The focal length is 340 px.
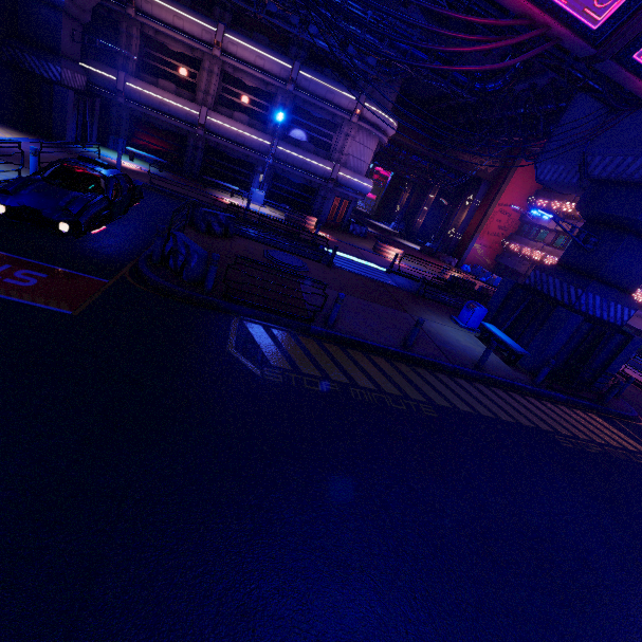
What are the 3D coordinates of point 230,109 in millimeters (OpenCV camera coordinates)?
(-6422, -14859, 23974)

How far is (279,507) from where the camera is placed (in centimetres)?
451

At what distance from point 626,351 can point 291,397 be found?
14629 millimetres

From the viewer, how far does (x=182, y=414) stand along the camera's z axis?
5.29 meters

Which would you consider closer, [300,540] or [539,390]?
[300,540]

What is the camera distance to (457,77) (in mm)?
18084

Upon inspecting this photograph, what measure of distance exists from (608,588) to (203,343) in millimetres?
8281

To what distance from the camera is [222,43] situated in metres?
21.4

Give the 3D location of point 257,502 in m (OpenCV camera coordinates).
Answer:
(-0.85, 2.42, 4.44)

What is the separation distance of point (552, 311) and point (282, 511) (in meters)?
13.4

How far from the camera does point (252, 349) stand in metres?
7.74

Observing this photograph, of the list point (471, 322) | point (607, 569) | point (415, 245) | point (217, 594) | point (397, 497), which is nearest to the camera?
point (217, 594)

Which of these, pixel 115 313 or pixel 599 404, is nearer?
pixel 115 313

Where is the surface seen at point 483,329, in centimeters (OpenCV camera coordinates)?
(707, 38, 1484)

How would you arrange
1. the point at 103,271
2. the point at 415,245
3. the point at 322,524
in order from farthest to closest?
the point at 415,245
the point at 103,271
the point at 322,524

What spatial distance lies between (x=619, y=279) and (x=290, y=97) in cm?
2215

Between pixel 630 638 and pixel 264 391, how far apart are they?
21.4ft

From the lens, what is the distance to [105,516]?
143 inches

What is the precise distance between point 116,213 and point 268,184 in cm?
1748

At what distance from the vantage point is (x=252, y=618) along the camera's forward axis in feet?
10.9

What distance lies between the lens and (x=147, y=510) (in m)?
3.84

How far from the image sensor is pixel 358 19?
7.11 m

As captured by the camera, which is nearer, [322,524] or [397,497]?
[322,524]
